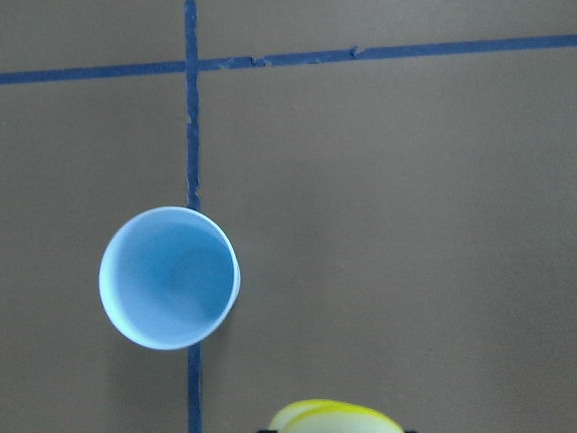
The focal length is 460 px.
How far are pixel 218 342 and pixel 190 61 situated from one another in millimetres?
219

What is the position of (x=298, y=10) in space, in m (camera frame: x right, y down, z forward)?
(0.008, -0.167, 0.370)

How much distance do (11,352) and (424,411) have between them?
0.978 ft

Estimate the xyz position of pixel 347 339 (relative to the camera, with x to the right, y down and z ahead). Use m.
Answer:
(0.042, 0.087, 0.329)

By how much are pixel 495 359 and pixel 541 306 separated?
0.05 meters

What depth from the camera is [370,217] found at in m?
0.34

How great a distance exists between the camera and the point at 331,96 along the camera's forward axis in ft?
1.17

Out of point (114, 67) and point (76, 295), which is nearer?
point (76, 295)

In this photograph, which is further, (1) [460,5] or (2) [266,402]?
(1) [460,5]

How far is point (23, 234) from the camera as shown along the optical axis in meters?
0.35

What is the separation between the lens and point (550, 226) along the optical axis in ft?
1.09

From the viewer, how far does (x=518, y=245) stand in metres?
0.33

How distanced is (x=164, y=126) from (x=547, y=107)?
0.30m

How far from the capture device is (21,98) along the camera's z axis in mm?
371

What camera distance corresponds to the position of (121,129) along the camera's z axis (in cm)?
36.3

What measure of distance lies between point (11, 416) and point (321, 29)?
370mm

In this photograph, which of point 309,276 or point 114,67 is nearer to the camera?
point 309,276

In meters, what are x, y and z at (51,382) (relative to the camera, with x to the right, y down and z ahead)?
(-0.170, 0.119, 0.336)

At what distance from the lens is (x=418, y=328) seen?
0.33 metres

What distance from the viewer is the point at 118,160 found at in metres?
0.36

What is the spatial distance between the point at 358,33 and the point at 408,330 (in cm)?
23.2
